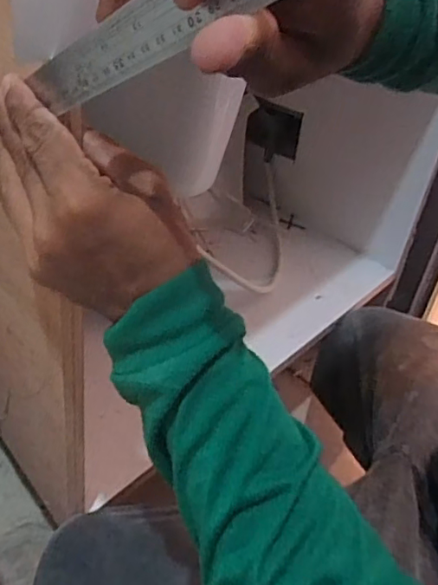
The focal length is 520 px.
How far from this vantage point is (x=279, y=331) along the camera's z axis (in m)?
0.81

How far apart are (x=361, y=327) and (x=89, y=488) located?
0.41 metres

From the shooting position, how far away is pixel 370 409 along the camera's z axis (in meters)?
0.64

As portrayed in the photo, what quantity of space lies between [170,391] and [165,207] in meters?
0.09

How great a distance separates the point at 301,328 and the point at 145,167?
56.1cm

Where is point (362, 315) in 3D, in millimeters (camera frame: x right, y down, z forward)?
(192, 21, 808)

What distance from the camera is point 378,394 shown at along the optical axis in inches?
25.47

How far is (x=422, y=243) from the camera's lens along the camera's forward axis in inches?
36.86

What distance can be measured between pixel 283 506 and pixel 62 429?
0.23m

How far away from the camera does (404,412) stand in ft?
1.96

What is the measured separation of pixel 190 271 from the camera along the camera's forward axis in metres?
0.28

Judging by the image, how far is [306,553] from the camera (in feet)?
0.91

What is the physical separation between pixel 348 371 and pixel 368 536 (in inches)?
16.73

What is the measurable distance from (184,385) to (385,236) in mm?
733

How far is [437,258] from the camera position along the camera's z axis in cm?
95.0

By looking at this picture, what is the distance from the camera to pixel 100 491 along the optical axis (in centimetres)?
58.3

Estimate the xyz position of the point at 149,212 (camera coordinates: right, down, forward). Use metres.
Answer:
(-0.037, -0.042, 0.265)

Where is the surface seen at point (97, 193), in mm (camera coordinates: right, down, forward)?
(-59, -48, 242)
